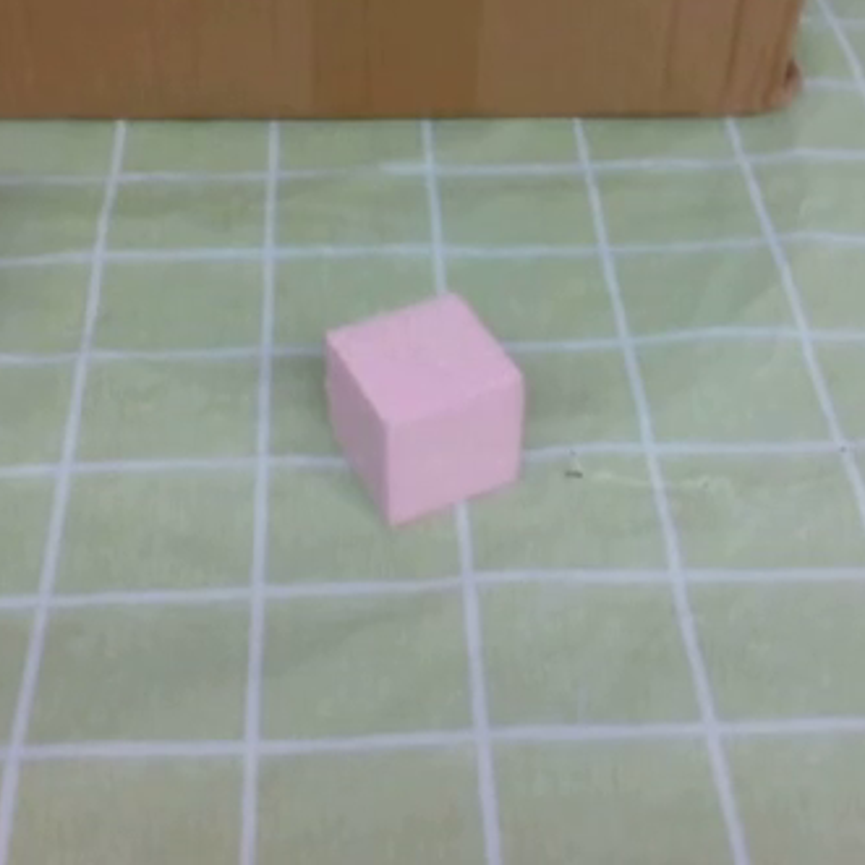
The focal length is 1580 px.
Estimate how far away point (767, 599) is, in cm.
37.0
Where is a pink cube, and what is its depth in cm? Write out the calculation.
Pixel: (422, 403)
Edge pixels: (396, 311), (459, 499)
Span in pixels = √((459 - 396)² + (499 - 311)²) = 198 px
Real span ≈ 4.8 cm
Depth = focal length × real span / span in pixels = 1580 × 4.8 / 198 = 38.3 cm
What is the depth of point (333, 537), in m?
0.381
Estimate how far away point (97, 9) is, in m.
0.479
